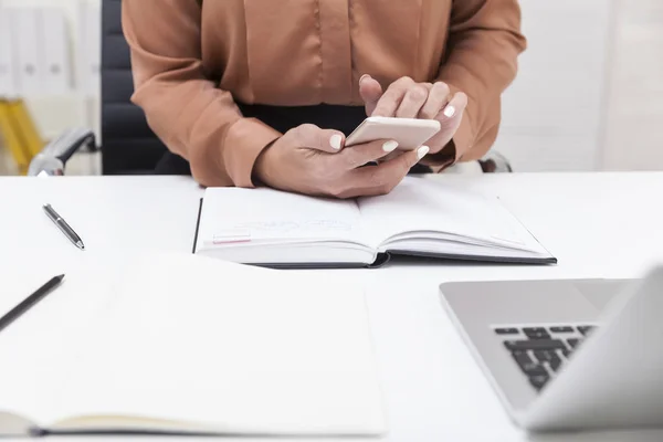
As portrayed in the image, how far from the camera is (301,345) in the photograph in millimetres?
559

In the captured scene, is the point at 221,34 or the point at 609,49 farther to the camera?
the point at 609,49

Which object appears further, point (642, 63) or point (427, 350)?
point (642, 63)

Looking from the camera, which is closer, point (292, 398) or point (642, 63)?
point (292, 398)

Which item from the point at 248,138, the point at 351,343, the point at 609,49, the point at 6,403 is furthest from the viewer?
the point at 609,49

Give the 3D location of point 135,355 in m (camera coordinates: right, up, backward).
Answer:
(-0.14, -0.09, -0.53)

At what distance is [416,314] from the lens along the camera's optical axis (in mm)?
662

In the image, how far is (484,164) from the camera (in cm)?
138

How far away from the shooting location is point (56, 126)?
2.70 meters

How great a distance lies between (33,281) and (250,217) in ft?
0.81

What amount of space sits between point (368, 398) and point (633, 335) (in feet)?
0.58

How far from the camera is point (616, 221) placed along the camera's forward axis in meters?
0.92

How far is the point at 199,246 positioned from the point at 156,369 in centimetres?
27

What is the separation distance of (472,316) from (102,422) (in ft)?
1.01

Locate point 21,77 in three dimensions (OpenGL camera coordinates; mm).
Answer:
(-1061, 490, -2561)

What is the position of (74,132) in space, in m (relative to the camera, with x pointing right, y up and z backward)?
(-0.51, 0.18, -1.47)

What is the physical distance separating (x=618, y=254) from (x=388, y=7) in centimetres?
52

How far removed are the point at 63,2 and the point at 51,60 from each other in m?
0.20

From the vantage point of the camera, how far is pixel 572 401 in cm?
45

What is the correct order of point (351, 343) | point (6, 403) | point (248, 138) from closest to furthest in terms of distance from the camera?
point (6, 403) → point (351, 343) → point (248, 138)

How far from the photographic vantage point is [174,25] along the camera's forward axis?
1.14 metres

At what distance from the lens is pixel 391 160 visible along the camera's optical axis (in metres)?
0.89

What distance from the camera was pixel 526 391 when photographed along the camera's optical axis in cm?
51
